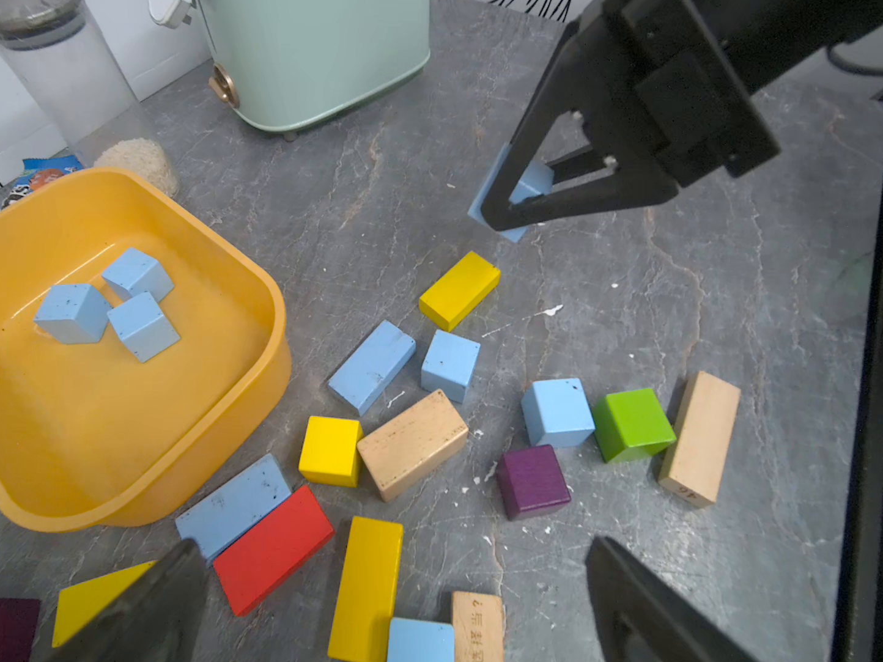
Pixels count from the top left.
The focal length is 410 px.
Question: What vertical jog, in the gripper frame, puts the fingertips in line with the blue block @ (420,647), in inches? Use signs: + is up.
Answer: -4.7

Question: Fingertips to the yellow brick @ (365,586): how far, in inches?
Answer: 5.5

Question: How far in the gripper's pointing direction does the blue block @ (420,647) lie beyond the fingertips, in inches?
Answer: 1.5

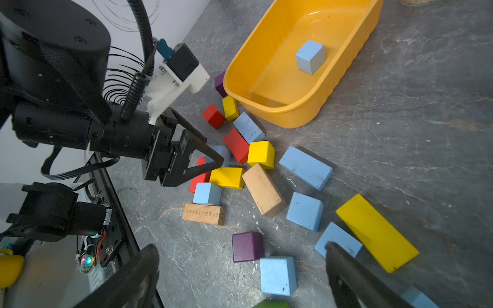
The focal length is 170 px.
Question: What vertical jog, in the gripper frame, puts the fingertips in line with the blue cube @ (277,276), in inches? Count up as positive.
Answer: -3.7

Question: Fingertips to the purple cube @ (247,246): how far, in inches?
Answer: 4.6

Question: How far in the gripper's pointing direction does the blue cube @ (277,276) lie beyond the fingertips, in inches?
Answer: 1.7

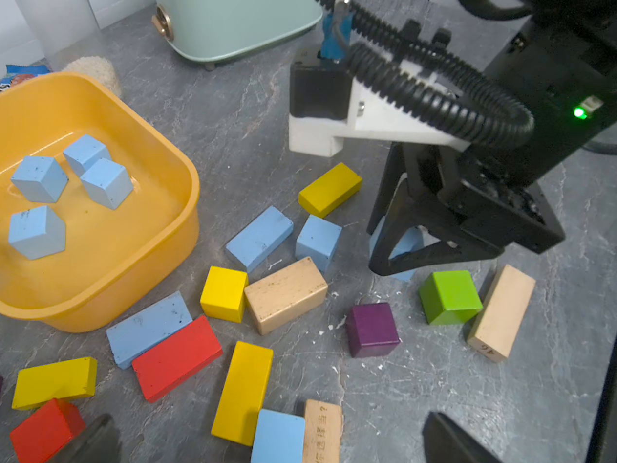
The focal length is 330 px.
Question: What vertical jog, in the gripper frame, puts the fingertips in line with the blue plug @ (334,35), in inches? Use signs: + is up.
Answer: +3.8

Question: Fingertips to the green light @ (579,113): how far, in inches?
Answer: 6.6

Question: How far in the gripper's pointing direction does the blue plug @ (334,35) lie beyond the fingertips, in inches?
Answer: 4.3

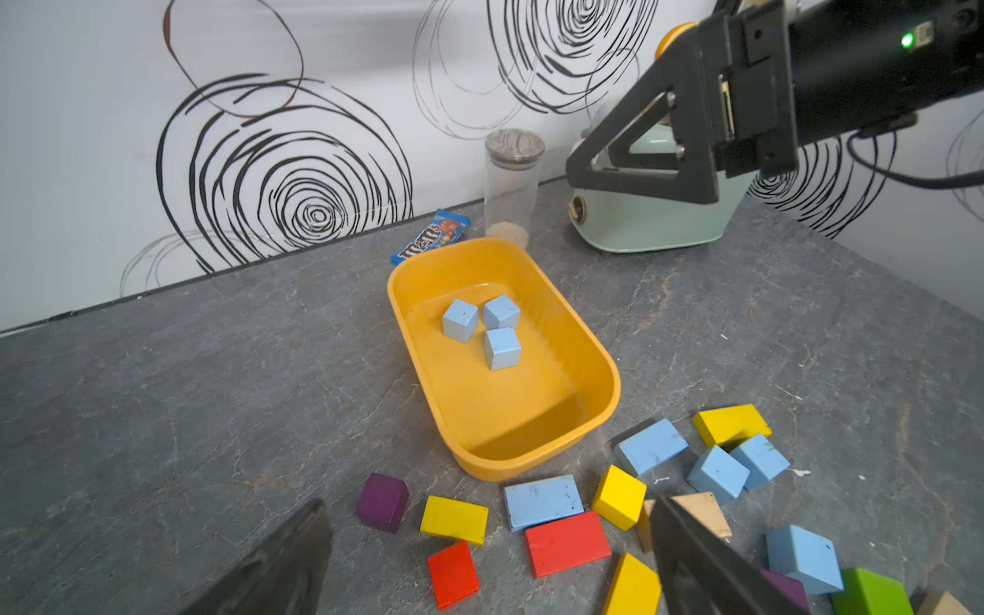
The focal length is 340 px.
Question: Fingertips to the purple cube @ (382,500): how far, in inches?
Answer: 8.0

